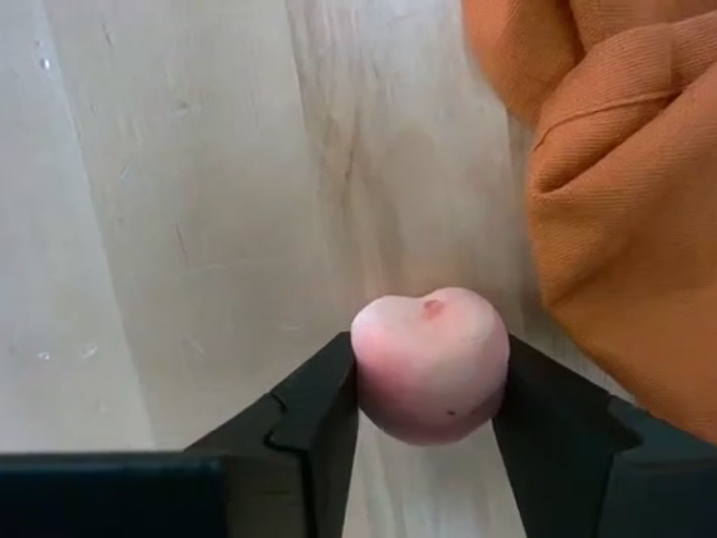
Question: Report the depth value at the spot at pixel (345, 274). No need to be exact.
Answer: It's roughly 11 cm from the lens.

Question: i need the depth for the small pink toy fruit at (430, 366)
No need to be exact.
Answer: Maybe 9 cm.

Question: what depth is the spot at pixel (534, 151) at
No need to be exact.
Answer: I'd estimate 9 cm.

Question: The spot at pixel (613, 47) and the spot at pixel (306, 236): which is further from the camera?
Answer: The spot at pixel (306, 236) is deeper.

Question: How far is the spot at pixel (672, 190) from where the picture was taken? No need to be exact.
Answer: Roughly 9 cm.

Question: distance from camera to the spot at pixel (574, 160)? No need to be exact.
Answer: It's 8 cm away.

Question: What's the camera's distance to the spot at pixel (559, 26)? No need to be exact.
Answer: Somewhere near 9 cm.

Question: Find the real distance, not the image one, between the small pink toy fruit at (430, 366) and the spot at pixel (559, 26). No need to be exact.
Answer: Approximately 7 cm.

